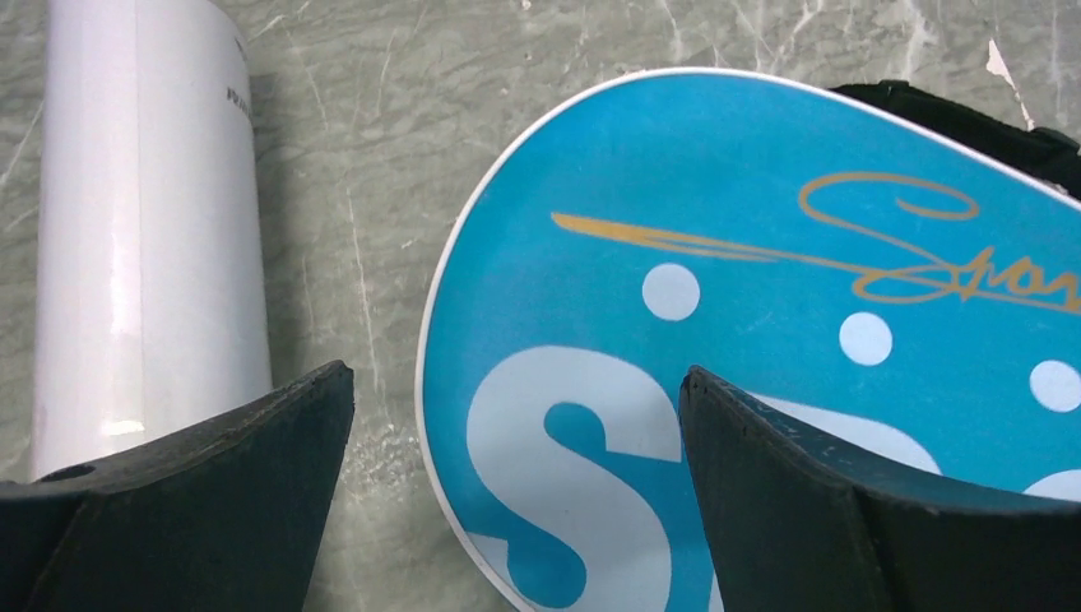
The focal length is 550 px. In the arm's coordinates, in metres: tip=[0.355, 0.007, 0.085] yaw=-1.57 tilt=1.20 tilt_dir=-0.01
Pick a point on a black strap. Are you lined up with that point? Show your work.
Black strap: at (1038, 152)
Going straight down, the gripper lands at: (519, 397)
Gap right in the picture ~ 0.216 m
Gap up in the picture ~ 0.106 m
Picture right, in the arm's axes = (cos(yaw), sin(yaw)) = (cos(-1.57), sin(-1.57)) = (0.001, -1.000)
Picture up, in the arm's axes = (-sin(yaw), cos(yaw)) = (1.000, 0.001)
Move = gap right * picture right + gap up * picture up = 0.216 * (0.001, -1.000) + 0.106 * (1.000, 0.001) = (0.106, -0.216) m
Goal = tip + move = (0.355, 0.007) + (0.106, -0.216) = (0.461, -0.209) m
Length of the move = sqrt(0.106**2 + (-0.216)**2) = 0.241 m
Lined up (within 0.02 m)? 0.241 >= 0.02, so no
